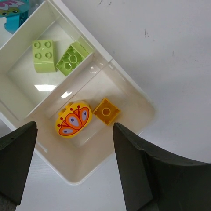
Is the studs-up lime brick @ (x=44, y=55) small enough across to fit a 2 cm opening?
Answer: no
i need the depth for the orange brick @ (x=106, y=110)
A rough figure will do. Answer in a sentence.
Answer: The depth is 27 cm.
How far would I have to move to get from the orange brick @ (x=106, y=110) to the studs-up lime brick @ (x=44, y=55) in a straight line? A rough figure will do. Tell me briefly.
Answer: Looks like 13 cm.
